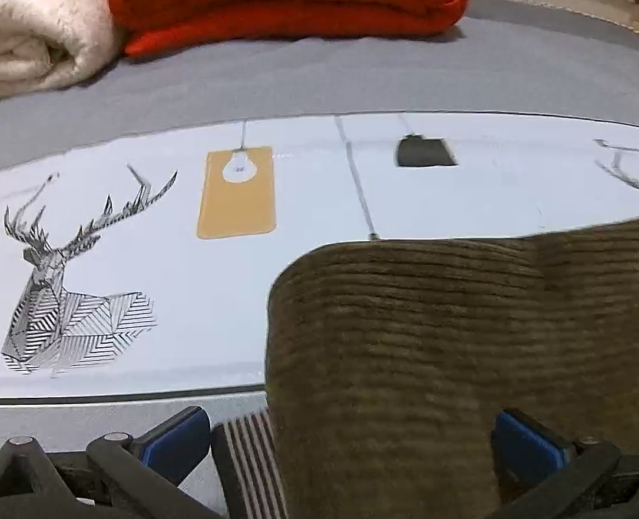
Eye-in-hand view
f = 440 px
the point at (229, 69) distance from lens: 56 centimetres
d_depth(the point at (207, 157), the point at (218, 300)): 12 centimetres
depth to the point at (33, 136): 48 centimetres
the point at (560, 510) or the point at (159, 442) in front: The point at (560, 510)
the point at (375, 180) distance to camera: 35 centimetres
the point at (218, 300) ↔ the point at (375, 180) distance: 16 centimetres
